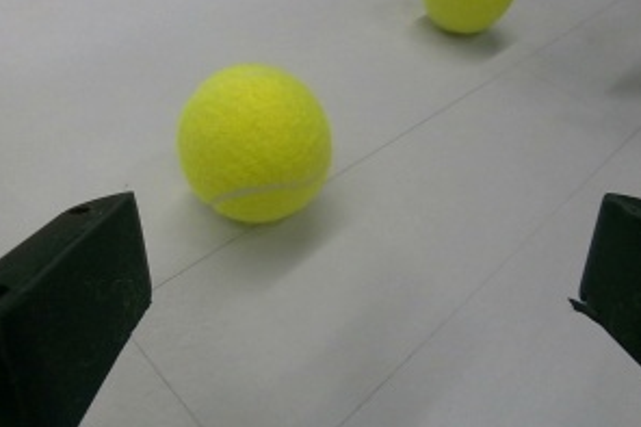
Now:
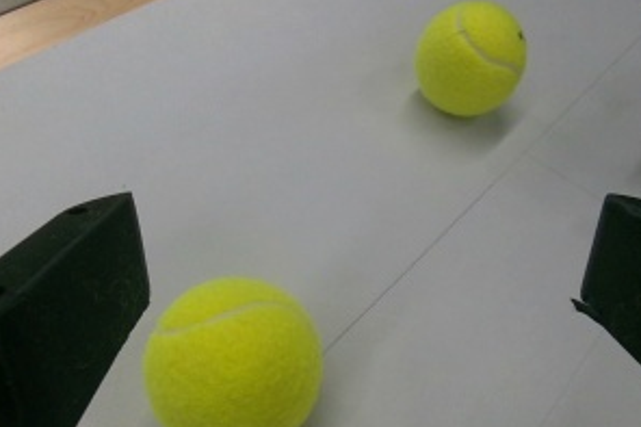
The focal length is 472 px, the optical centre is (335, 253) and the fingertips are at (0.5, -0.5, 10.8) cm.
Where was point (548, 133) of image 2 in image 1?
[539, 53]
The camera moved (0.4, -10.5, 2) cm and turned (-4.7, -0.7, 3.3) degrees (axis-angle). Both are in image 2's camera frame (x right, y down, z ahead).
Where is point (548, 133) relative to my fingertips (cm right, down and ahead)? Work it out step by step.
In image 1: (539, 53)
Lens distortion: small
Without the rotation = (539, 53) rotated by (4.7, 0.7, -3.3) degrees = (541, -8)
Shift in y = -8 − 133 = -141 px
Pixels from centre = -8 − 253 = -261 px
Depth = (focal length × move down − pixels from centre × move ahead) / shift = (472 × (-10.5) − (-261) × 2) / (-141) = (-4956 − (-522)) / (-141) = -4434 / (-141) = 31.4 cm
Right of the camera ≈ 14.4 cm
Down from the camera ≈ -8.1 cm
Offset = (right, down, depth) − fingertips = (14.4, -8.1, 31.4) − (0.5, -0.5, 10.8) = (13.9, -7.6, 20.6) cm
Between the fingers? no
